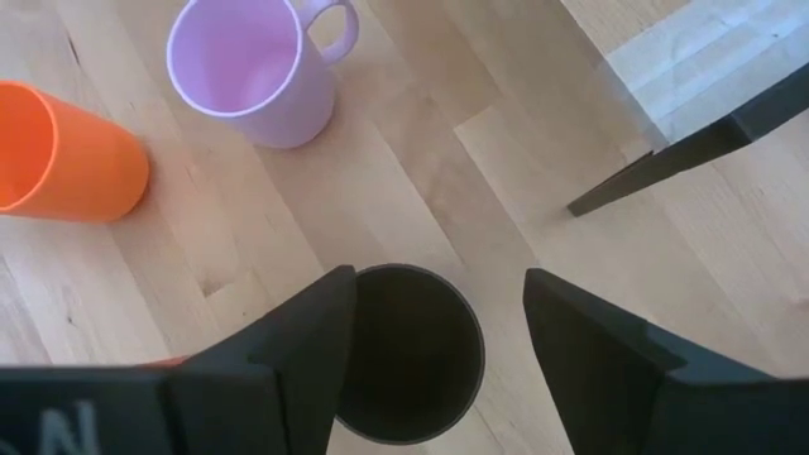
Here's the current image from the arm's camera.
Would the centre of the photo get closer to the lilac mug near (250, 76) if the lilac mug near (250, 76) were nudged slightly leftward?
No
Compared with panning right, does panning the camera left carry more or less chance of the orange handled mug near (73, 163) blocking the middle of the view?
More
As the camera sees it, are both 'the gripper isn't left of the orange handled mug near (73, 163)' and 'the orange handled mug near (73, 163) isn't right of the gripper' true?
Yes
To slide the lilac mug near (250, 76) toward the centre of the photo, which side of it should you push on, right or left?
Left
